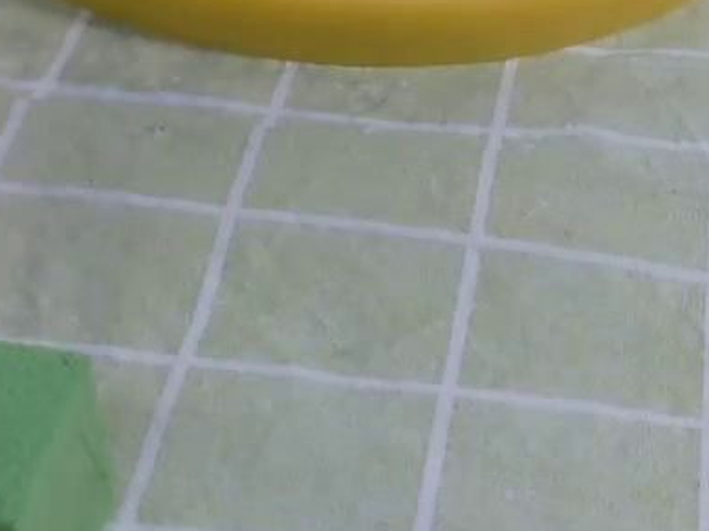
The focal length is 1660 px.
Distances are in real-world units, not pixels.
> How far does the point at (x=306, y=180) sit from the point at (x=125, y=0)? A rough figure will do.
Measured in 3D, the distance from the point at (x=125, y=0) to the point at (x=306, y=180) is 7 cm.
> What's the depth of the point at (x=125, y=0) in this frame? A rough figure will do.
Along the camera's viewing axis, the point at (x=125, y=0) is 39 cm out.
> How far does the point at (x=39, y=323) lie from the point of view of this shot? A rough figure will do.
The point at (x=39, y=323) appears at a camera distance of 31 cm.
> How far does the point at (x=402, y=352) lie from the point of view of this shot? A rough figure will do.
The point at (x=402, y=352) sits 31 cm from the camera.
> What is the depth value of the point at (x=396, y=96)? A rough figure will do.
The camera is separated from the point at (x=396, y=96) by 37 cm.
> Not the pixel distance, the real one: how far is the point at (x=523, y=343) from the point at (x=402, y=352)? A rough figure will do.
The 3D distance between the point at (x=523, y=343) and the point at (x=402, y=352) comes to 2 cm.
